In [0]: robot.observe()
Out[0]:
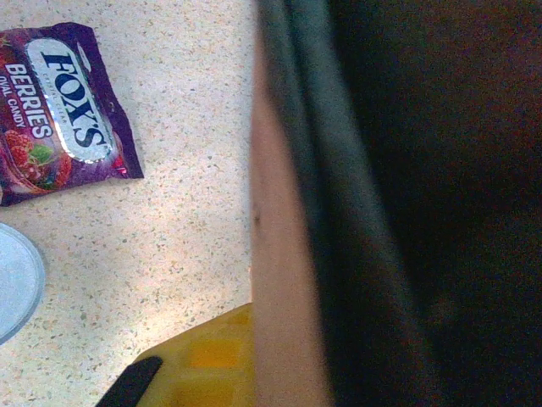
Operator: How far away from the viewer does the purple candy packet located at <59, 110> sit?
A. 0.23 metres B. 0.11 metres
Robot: A
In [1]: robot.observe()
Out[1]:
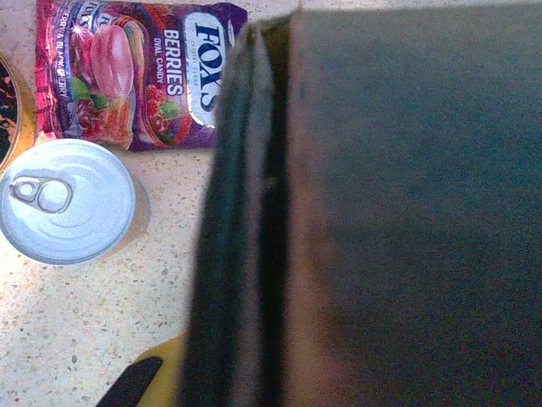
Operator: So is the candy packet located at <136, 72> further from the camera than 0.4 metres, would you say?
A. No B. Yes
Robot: A
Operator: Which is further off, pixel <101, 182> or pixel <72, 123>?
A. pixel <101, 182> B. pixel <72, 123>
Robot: B
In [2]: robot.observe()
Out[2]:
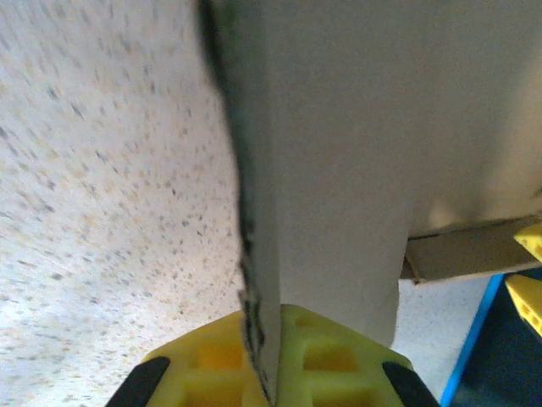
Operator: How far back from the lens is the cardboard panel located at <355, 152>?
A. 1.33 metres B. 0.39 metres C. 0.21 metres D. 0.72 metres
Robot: C
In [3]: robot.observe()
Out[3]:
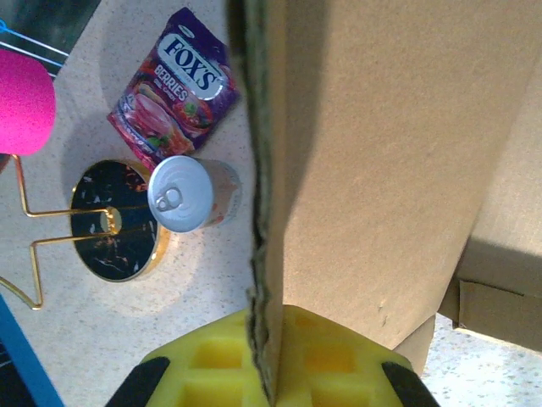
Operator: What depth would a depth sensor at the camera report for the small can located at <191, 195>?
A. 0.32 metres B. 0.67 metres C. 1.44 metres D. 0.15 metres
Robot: A
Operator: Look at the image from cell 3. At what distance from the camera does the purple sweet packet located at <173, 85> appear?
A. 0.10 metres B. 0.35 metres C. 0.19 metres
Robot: B
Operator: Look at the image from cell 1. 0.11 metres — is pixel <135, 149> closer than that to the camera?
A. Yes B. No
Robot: B
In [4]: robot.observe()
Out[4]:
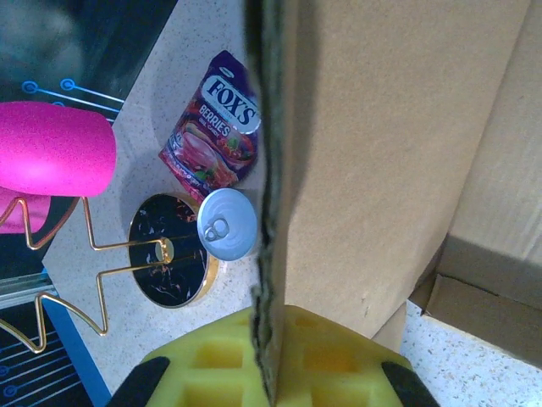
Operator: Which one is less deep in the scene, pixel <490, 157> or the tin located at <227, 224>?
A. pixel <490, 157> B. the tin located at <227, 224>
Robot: A
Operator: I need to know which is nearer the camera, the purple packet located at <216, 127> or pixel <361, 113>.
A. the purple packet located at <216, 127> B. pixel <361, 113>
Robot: B
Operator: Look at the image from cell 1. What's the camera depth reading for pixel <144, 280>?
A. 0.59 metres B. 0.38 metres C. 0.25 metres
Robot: C
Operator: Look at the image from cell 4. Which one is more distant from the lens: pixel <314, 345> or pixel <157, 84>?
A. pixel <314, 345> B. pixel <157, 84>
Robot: B
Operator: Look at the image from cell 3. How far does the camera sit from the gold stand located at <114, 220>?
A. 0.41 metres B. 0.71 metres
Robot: A
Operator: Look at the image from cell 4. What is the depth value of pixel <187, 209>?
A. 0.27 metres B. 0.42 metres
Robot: B
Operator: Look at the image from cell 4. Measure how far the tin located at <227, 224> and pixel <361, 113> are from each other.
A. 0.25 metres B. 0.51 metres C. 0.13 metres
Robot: A
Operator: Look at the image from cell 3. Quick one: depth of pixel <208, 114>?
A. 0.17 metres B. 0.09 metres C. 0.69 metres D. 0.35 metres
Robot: D
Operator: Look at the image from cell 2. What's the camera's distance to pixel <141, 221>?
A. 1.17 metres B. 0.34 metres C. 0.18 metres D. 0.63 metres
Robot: C
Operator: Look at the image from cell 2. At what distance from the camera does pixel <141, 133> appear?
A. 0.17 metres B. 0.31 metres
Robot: A
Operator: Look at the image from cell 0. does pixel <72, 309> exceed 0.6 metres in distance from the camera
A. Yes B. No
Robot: B
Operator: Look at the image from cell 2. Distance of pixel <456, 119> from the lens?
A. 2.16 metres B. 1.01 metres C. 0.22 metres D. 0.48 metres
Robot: C
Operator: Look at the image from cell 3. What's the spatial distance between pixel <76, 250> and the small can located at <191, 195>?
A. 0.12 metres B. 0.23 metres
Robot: B
